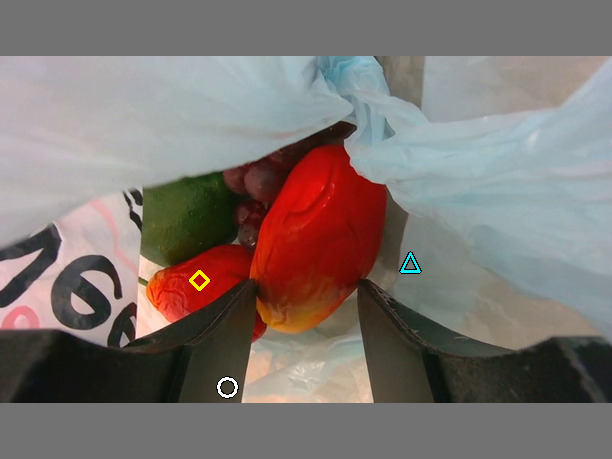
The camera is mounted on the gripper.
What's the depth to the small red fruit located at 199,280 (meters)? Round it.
0.16 m

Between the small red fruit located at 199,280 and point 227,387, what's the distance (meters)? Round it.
0.08 m

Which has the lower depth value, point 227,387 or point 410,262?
point 227,387

